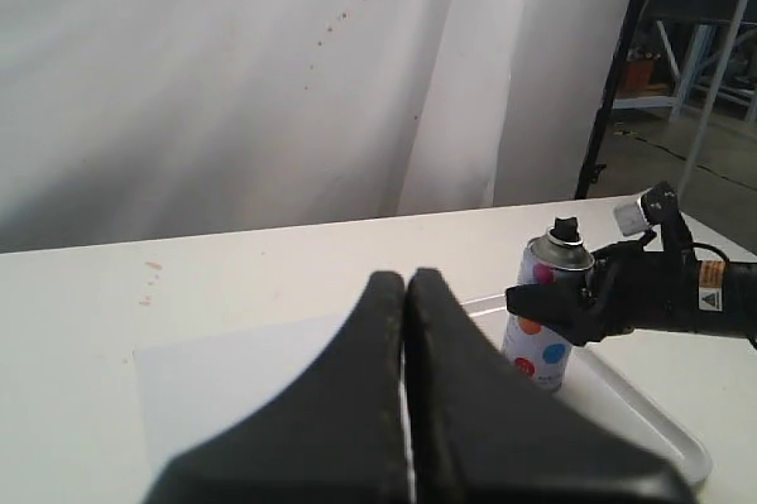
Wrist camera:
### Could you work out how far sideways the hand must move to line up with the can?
Right 12.3 cm

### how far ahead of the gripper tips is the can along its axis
35.4 cm

